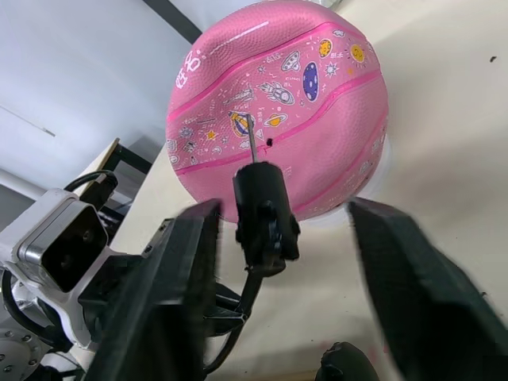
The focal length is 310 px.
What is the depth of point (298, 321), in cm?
22.0
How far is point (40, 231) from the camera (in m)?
0.156
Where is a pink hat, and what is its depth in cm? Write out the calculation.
Pixel: (286, 65)
Edge pixels: (169, 113), (387, 107)
Apparent size = sqrt((387 - 169)^2 + (113 - 107)^2) = 218 px
Physical size: about 15.5 cm
Distance = focal length * physical size / apparent size = 310 * 15.5 / 218 = 22.0 cm
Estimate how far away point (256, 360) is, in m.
0.228
